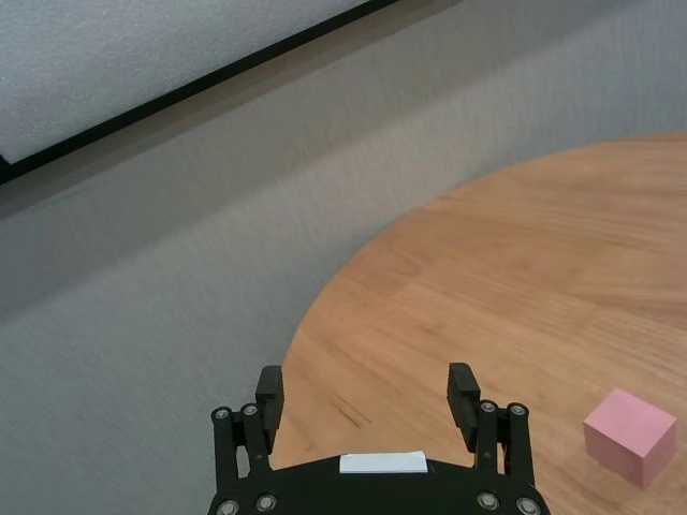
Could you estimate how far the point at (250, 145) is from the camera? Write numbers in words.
four hundred sixty-two millimetres

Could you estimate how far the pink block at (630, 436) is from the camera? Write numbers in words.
two hundred eleven millimetres

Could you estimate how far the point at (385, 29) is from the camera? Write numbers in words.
four hundred sixty-six millimetres

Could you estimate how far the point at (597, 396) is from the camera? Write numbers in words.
two hundred sixty-five millimetres

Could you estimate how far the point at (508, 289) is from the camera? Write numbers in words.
three hundred seventy-five millimetres

